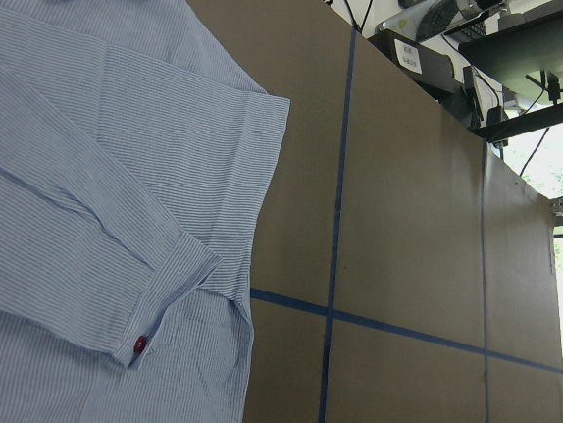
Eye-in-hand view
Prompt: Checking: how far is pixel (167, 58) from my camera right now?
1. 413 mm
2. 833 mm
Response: 1.

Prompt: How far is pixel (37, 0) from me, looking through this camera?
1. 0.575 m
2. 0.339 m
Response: 2.

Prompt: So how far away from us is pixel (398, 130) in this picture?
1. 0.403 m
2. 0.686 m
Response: 2.

